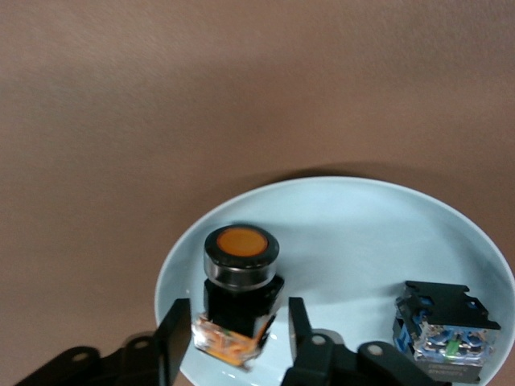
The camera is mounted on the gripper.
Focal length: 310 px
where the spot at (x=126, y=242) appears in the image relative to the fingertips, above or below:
above
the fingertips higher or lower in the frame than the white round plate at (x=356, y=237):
lower
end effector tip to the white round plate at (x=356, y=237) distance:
0.072m
